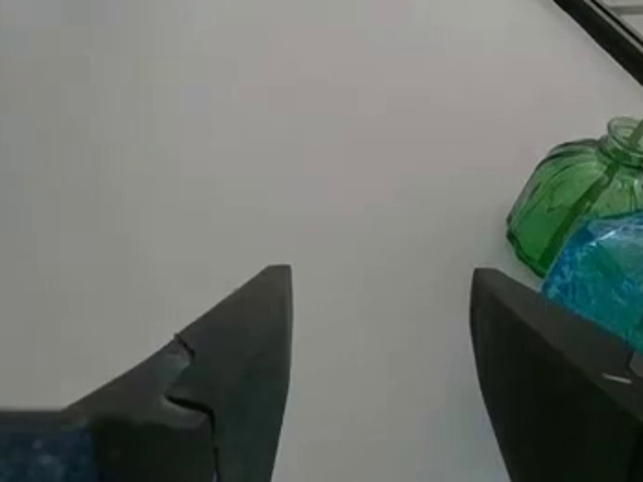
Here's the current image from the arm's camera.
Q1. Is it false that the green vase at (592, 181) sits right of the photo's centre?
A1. No.

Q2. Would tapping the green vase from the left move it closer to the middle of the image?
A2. No.

